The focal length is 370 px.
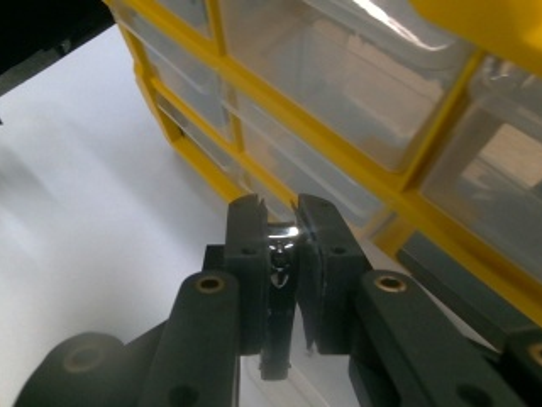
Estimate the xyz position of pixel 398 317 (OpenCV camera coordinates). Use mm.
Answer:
(21, 19, 63)

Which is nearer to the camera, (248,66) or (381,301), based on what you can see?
(381,301)

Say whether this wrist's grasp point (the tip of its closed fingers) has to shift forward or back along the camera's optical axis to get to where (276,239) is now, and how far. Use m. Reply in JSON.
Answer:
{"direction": "back", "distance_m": 0.021}

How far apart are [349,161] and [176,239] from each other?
0.860 ft

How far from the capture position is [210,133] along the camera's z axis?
30.0cm

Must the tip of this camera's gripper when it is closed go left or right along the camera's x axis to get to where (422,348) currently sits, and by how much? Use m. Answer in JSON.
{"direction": "right", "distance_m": 0.021}

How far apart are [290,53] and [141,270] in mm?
289

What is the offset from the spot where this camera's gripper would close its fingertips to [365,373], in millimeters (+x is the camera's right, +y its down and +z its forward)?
(17, 27, -40)

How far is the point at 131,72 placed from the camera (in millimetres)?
500

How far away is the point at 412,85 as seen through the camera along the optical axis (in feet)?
0.41

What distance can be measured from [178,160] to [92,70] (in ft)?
0.70

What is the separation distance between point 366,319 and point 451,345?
15 mm

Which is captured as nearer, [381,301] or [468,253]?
[381,301]

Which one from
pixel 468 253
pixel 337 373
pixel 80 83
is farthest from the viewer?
pixel 80 83

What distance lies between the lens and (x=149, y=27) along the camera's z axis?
23.9 centimetres

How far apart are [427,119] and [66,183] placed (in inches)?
16.48

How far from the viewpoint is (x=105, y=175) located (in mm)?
427

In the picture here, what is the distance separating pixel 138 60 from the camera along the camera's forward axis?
0.31m

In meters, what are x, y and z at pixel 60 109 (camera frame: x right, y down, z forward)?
(-0.284, -0.127, 0.476)

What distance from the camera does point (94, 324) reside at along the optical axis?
352 millimetres

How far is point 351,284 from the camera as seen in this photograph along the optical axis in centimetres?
7.9

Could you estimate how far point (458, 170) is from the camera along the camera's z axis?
136mm

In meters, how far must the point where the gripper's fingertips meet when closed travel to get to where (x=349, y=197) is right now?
0.08

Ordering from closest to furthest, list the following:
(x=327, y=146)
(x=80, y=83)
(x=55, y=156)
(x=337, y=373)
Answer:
(x=327, y=146), (x=337, y=373), (x=55, y=156), (x=80, y=83)

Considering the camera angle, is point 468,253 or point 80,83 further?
point 80,83

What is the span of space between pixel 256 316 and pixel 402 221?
0.12 m

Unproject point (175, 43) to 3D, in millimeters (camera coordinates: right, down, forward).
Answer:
(-60, -100, 225)
